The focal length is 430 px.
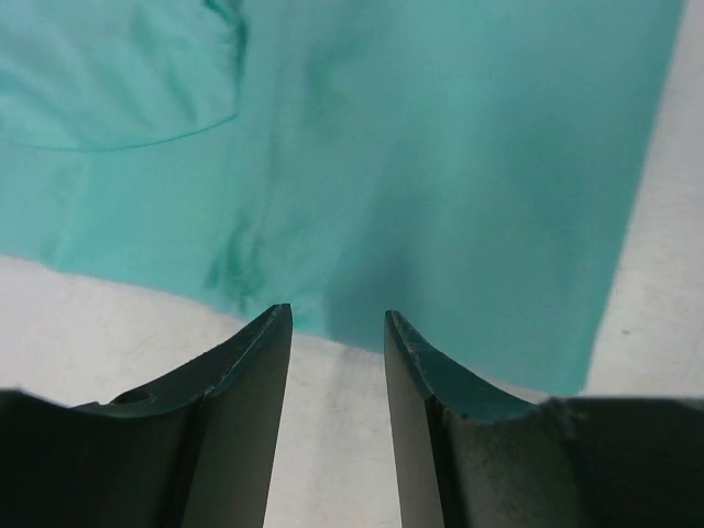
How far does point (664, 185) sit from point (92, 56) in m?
0.290

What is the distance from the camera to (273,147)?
0.215 m

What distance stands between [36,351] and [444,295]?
0.251 meters

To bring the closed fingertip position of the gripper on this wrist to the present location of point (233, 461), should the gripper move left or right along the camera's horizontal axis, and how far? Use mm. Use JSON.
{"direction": "left", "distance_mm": 18}

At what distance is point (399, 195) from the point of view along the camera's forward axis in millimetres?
203

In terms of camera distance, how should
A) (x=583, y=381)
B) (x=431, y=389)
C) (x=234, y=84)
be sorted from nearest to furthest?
(x=431, y=389), (x=583, y=381), (x=234, y=84)

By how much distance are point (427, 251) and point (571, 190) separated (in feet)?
0.221

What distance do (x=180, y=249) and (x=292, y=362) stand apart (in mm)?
86

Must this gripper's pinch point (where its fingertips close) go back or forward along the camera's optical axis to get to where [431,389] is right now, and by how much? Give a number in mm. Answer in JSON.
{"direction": "back", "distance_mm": 70}

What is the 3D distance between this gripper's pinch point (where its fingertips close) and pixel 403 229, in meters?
0.072

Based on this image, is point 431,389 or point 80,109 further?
point 80,109

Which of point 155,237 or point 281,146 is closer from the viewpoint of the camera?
point 281,146

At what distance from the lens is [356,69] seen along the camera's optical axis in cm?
20.3

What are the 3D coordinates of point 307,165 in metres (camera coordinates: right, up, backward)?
(-0.021, 0.051, -0.212)

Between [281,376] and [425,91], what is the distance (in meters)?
0.141

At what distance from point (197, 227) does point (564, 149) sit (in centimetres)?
18.3

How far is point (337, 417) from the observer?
0.225m

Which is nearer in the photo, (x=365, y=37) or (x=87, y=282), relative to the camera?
(x=365, y=37)

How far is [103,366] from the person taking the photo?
0.840 ft

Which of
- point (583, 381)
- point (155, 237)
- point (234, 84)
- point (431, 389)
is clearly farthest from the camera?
point (155, 237)

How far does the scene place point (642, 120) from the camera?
0.583 feet

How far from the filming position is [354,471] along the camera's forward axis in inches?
8.89

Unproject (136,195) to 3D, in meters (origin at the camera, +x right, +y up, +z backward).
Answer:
(-0.118, 0.041, -0.238)

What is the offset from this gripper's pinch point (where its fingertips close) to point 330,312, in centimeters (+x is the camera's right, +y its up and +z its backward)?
(-0.5, -0.5, -6.8)

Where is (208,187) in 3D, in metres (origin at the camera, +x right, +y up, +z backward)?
(-0.074, 0.043, -0.228)

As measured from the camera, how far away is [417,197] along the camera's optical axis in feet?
0.660

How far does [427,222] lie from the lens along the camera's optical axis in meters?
0.201
